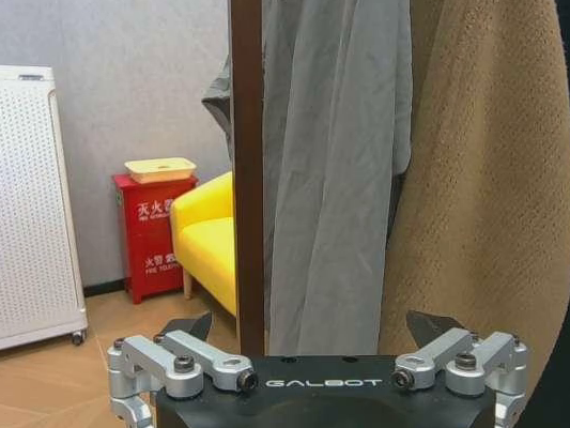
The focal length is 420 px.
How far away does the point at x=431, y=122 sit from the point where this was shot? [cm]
approx. 32.0cm
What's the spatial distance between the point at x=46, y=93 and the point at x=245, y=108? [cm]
approx. 113.5cm
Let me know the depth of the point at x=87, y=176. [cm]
approx. 185.2cm
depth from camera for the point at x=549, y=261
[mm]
approx. 334mm
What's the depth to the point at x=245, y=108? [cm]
approx. 49.0cm
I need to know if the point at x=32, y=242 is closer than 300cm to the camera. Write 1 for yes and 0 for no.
1
